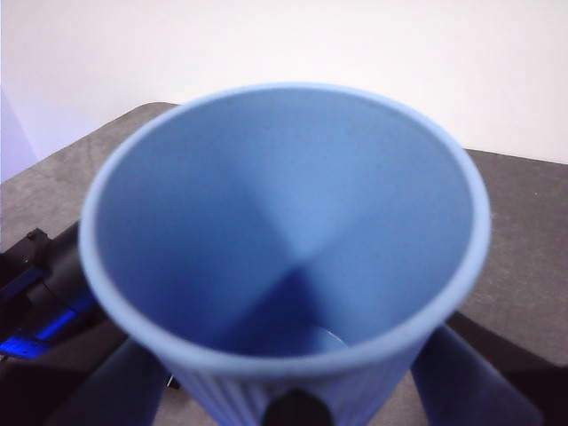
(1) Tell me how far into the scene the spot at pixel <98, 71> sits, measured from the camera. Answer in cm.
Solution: approximately 103.1 centimetres
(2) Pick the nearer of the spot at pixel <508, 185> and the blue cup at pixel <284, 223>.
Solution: the blue cup at pixel <284, 223>
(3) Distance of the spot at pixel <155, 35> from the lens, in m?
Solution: approximately 0.896 metres
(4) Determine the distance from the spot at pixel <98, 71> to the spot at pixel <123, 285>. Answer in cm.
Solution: approximately 112.4 centimetres
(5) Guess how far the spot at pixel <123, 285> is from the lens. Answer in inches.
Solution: approximately 3.0 inches
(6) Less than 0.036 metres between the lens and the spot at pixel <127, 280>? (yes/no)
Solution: no
